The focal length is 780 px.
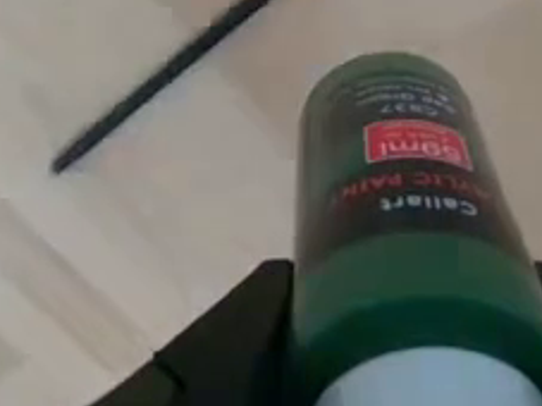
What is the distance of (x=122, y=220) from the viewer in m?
0.289

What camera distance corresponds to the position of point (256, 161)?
272 millimetres

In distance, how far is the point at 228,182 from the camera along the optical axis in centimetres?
27.7

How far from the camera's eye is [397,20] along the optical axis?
0.797 feet

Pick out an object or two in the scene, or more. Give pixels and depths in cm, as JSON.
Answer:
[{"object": "paintbrush", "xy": [216, 32], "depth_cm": 25.0}, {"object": "green bottle", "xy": [414, 256], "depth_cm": 8.1}]

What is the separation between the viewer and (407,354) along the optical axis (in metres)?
0.075

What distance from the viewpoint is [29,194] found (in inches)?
11.31

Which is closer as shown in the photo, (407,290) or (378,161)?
(407,290)

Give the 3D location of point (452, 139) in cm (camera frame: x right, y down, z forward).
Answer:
(2.5, -0.9, 10.6)

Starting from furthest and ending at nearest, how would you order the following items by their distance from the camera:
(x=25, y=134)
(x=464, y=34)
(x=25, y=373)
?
(x=25, y=373)
(x=25, y=134)
(x=464, y=34)

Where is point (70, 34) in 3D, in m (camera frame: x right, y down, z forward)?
(-0.065, -0.055, 0.256)

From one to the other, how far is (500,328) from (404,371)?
0.011 metres

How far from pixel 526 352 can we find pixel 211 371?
3.1 centimetres

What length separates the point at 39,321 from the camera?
0.315 metres

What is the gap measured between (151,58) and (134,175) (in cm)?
4.4

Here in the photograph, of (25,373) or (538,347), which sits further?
(25,373)

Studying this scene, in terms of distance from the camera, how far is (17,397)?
33.6 centimetres

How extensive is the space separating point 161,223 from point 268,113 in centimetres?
6.0
